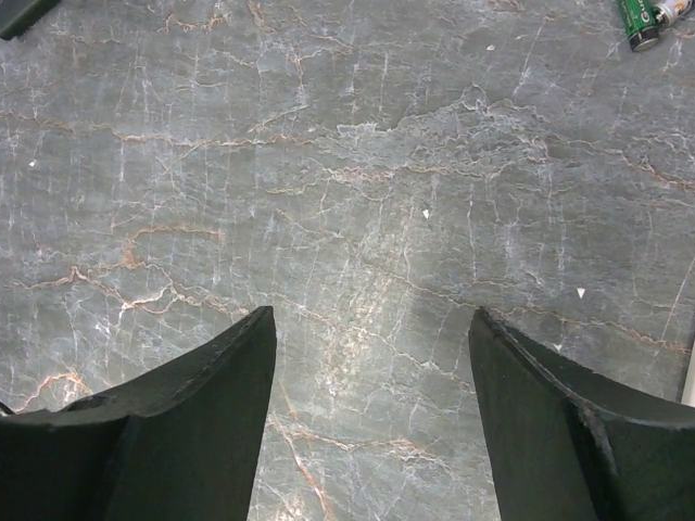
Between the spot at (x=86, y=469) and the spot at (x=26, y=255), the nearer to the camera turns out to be the spot at (x=86, y=469).
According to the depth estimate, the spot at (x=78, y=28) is 302 mm from the camera.
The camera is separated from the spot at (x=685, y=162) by 166 mm.
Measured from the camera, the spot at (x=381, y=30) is 217 mm away.
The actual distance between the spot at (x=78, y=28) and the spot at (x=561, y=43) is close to 285 mm.
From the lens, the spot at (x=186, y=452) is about 80 mm away.
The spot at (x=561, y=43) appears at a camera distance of 185 mm.
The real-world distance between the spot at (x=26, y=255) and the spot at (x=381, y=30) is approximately 271 mm.
